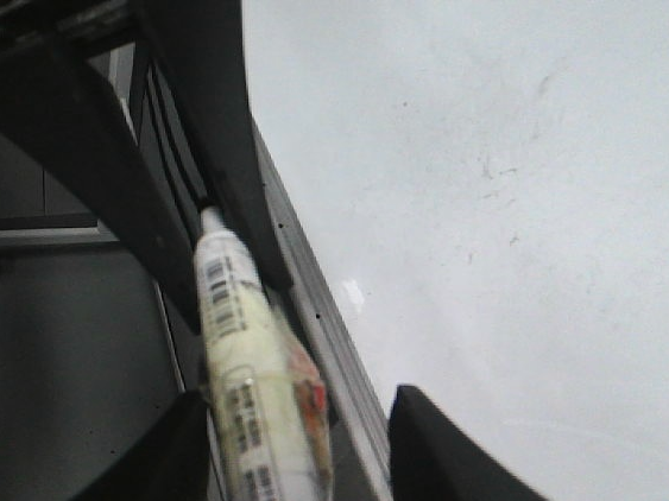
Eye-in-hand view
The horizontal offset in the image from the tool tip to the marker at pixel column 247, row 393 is 1.0 cm left.
